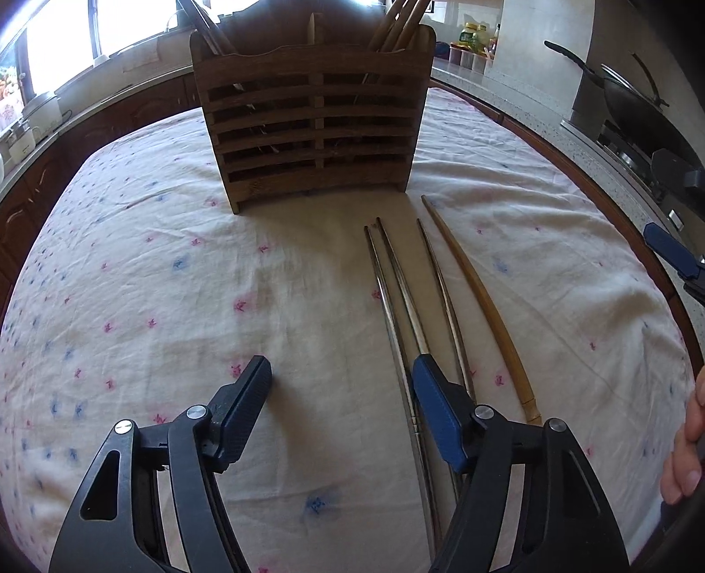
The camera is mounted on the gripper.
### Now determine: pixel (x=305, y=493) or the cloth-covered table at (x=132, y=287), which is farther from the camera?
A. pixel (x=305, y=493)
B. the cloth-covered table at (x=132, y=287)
B

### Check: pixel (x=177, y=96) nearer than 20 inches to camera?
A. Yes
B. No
B

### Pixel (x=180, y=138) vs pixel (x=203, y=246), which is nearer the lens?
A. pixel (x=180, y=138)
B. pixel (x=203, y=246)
B

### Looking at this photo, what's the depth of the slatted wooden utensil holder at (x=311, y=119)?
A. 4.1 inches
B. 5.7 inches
B

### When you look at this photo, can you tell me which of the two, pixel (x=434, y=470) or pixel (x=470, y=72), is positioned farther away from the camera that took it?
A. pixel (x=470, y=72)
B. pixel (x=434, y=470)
A

